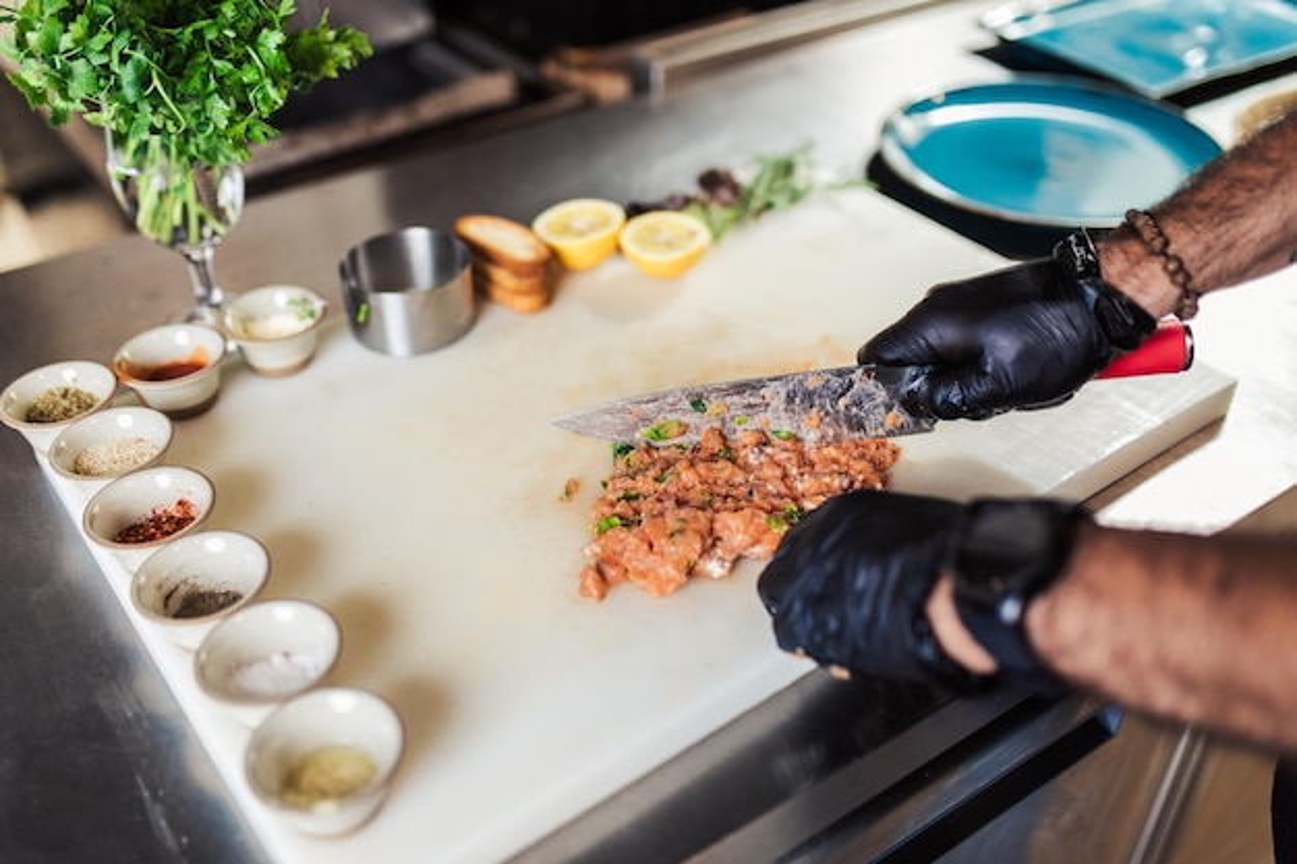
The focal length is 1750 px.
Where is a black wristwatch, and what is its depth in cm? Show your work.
Pixel: (1010, 574)
Edges: (999, 676), (1020, 500)
Span in the image = √((1020 - 999)² + (676 - 500)²) = 177 px
Physical span ≈ 7.7 cm
Depth = focal length × physical span / span in the image = 1750 × 7.7 / 177 = 76.1 cm
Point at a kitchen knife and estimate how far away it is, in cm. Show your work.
Pixel: (815, 400)
Edges: (560, 425), (1188, 357)
Span in the image = √((1188 - 560)² + (425 - 357)²) = 632 px
Physical span ≈ 35.1 cm
Depth = focal length × physical span / span in the image = 1750 × 35.1 / 632 = 97.2 cm
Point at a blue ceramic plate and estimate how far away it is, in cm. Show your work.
Pixel: (1045, 152)
Edges: (883, 144), (1219, 152)
Span in the image = √((1219 - 883)² + (152 - 144)²) = 336 px
Physical span ≈ 24.6 cm
Depth = focal length × physical span / span in the image = 1750 × 24.6 / 336 = 128.1 cm
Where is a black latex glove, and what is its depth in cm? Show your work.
Pixel: (1012, 336)
Edges: (860, 361), (1132, 301)
Span in the image = √((1132 - 860)² + (361 - 301)²) = 279 px
Physical span ≈ 15.3 cm
Depth = focal length × physical span / span in the image = 1750 × 15.3 / 279 = 96.0 cm
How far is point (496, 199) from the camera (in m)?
1.238
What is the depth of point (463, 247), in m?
1.087
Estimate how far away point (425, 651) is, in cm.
87.8
